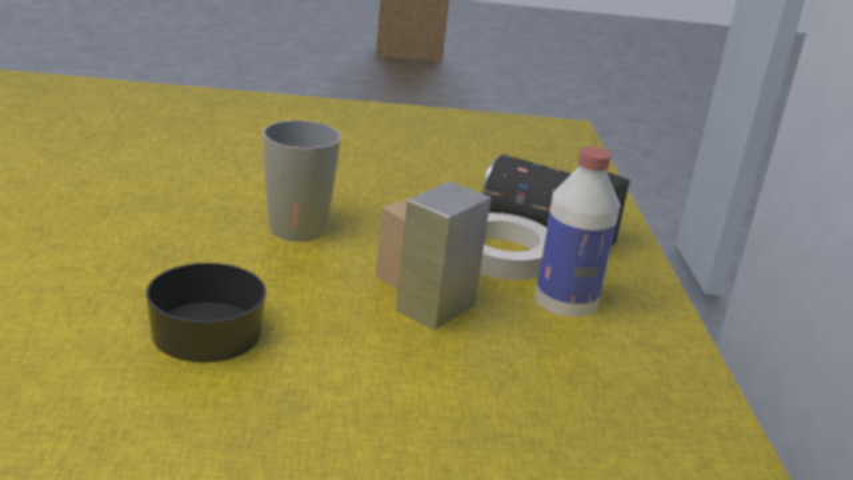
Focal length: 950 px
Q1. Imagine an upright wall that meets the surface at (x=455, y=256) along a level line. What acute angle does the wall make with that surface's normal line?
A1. Around 90°.

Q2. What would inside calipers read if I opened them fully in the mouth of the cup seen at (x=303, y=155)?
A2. Around 3.1 inches.

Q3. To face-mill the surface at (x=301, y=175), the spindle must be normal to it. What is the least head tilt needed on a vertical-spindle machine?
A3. Around 87°.

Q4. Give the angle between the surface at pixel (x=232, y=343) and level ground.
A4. Around 85°.

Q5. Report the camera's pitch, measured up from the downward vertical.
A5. Around 63°.

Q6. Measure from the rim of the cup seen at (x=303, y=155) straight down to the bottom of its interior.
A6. Around 4.4 inches.

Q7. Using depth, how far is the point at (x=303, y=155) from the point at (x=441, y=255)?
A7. Around 8.1 inches.

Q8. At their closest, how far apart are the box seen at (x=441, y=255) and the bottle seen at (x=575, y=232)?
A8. Around 2.7 inches.

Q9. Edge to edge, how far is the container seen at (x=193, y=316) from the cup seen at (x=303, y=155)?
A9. Around 5.5 inches.

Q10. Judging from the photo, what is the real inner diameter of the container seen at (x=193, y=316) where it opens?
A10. Around 3.9 inches.

